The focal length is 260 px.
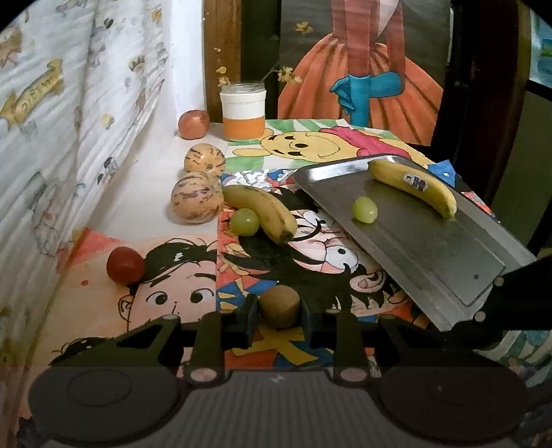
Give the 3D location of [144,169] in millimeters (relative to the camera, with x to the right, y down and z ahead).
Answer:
(-199, -104, 336)

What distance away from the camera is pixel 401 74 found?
2.096ft

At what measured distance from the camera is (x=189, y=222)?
240 millimetres

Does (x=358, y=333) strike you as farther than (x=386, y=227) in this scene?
No

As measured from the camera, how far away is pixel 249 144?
0.434m

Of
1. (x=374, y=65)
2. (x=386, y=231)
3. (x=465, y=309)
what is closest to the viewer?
(x=465, y=309)

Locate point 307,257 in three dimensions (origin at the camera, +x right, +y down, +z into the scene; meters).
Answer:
(0.025, 0.016, 0.213)

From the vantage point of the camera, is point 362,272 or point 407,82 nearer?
point 362,272

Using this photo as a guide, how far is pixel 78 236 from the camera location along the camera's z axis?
169 mm

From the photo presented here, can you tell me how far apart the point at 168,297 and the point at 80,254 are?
0.334ft

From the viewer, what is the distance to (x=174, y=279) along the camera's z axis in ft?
0.619

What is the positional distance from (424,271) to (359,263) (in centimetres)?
6.3

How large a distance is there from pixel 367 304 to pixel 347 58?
0.747 meters

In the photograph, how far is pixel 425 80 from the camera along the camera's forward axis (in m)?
0.648

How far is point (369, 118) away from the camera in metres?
0.742

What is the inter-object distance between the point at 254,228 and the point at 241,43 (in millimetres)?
451

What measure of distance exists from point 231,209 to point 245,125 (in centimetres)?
23.8

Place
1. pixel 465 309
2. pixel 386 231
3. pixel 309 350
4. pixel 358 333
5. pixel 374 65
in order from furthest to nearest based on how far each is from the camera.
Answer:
1. pixel 374 65
2. pixel 386 231
3. pixel 465 309
4. pixel 309 350
5. pixel 358 333

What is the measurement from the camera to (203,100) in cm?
48.2

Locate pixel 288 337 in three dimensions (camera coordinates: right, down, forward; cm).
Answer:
(0.7, 6.2, 15.1)

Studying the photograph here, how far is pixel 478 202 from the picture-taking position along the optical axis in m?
0.293

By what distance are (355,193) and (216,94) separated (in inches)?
14.85

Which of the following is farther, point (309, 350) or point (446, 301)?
point (446, 301)
